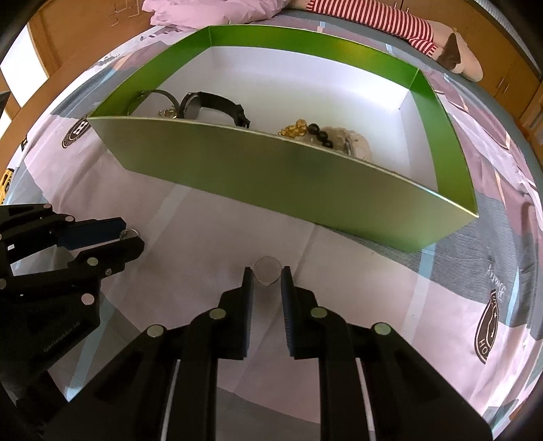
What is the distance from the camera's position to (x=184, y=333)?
70 mm

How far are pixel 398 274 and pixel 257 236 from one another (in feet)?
0.36

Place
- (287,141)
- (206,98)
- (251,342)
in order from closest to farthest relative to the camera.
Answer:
(287,141), (251,342), (206,98)

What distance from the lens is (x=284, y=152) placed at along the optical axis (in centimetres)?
9.0

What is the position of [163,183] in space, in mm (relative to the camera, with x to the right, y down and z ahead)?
(-88, -31, 158)

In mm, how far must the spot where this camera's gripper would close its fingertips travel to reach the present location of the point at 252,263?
16

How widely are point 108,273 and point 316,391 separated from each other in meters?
0.15

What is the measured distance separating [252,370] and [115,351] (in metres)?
0.11

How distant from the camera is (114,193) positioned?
0.507 ft

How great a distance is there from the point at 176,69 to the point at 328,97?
0.18 meters

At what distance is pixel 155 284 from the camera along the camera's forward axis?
0.13 metres

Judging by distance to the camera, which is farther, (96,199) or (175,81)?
(175,81)

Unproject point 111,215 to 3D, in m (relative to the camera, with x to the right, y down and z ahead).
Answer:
(-0.138, -0.005, 0.146)

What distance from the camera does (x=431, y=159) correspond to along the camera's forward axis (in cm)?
13.1

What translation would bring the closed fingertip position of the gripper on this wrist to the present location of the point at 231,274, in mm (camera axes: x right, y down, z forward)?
(-25, -1, 2)

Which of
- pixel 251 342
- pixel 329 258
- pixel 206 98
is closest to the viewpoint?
pixel 251 342

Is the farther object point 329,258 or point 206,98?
point 206,98

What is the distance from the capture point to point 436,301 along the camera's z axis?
0.12m

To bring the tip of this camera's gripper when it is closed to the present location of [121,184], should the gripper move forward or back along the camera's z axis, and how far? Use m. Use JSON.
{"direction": "forward", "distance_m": 0.029}

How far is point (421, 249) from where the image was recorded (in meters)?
0.14

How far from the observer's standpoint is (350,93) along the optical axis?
21.4 centimetres

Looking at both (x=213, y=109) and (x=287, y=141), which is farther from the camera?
(x=213, y=109)

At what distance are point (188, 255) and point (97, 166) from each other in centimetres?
15.4

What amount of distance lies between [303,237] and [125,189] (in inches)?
6.27

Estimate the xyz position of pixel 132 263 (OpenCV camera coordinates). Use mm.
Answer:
(-103, 32, 132)

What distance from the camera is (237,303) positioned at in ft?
0.29

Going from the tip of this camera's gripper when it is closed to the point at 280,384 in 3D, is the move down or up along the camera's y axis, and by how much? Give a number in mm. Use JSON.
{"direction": "down", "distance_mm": 67}
